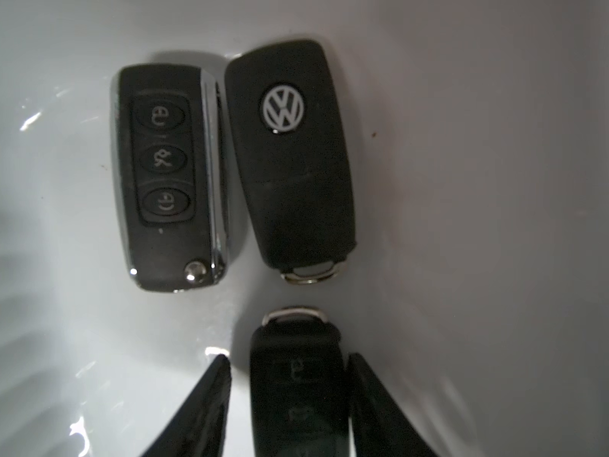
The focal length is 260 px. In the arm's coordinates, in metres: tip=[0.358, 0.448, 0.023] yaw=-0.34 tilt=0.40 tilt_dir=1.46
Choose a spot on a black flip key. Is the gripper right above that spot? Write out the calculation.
Black flip key: at (296, 359)
Spot straight below the gripper: (279, 369)
Gap right in the image ≈ 0.007 m
Gap up in the image ≈ 0.014 m
Image right, in the arm's axes = (cos(yaw), sin(yaw)) = (cos(-0.34), sin(-0.34)) = (0.943, -0.333)
Image up, in the arm's axes = (-sin(yaw), cos(yaw)) = (0.333, 0.943)
Move = gap right · image right + gap up · image up = 0.007 · (0.943, -0.333) + 0.014 · (0.333, 0.943) = (0.011, 0.011) m
Target = tip + move = (0.358, 0.448) + (0.011, 0.011) = (0.369, 0.459) m
Distance to move = √(0.011² + 0.011²) = 0.016 m
Lined up (within 0.02 m)? 0.016 < 0.02, so yes
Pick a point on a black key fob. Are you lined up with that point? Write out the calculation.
Black key fob: at (281, 92)
Spot straight below the gripper: (279, 369)
Gap right in the image ≈ 0.002 m
Gap up in the image ≈ 0.087 m
Image right, in the arm's axes = (cos(yaw), sin(yaw)) = (cos(-0.34), sin(-0.34)) = (0.943, -0.333)
Image up, in the arm's axes = (-sin(yaw), cos(yaw)) = (0.333, 0.943)
Move = gap right · image right + gap up · image up = 0.002 · (0.943, -0.333) + 0.087 · (0.333, 0.943) = (0.031, 0.081) m
Target = tip + move = (0.358, 0.448) + (0.031, 0.081) = (0.389, 0.529) m
Distance to move = √(0.031² + 0.081²) = 0.087 m
Lined up (within 0.02 m)? 0.087 ≥ 0.02, so no
